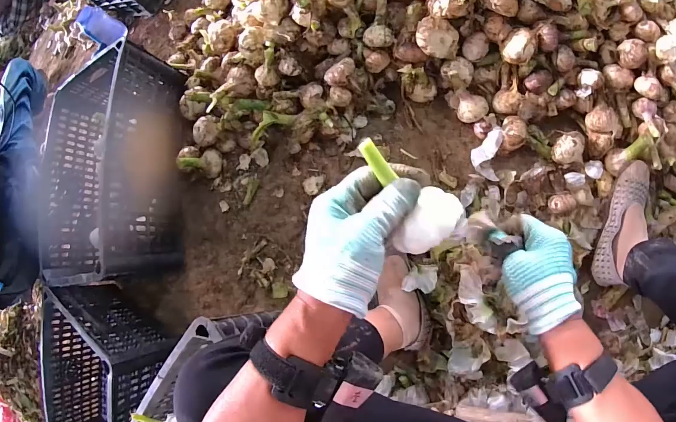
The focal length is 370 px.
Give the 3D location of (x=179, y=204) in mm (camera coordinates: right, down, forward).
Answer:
(-334, -21, 713)

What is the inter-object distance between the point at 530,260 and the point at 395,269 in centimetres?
28.8

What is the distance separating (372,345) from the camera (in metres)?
0.431

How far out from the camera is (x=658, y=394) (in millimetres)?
219

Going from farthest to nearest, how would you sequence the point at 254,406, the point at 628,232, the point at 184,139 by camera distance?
the point at 184,139
the point at 628,232
the point at 254,406

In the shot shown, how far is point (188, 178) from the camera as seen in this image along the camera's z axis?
0.736 m

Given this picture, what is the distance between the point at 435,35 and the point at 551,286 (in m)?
0.405

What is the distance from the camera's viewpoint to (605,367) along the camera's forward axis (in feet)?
0.690

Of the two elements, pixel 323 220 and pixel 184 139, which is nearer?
pixel 323 220

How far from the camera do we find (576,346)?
0.229m

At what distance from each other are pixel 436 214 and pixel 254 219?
0.485 metres

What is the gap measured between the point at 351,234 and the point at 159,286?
64.4 centimetres

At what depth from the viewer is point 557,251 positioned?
0.265 m

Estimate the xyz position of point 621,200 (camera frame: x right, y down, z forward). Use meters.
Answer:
(0.441, -0.029, 0.454)

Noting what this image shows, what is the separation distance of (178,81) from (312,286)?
68.2 cm

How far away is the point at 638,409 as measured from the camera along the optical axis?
18.0 centimetres

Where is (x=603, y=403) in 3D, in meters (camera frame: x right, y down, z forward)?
(0.201, 0.153, 0.202)

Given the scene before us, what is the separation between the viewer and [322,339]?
0.251 metres

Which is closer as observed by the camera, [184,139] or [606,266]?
[606,266]

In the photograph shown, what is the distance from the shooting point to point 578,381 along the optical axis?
0.218m

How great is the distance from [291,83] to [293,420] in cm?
52.1

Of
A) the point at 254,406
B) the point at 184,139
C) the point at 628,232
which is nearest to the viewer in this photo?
the point at 254,406

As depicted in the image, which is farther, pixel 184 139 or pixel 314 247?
pixel 184 139
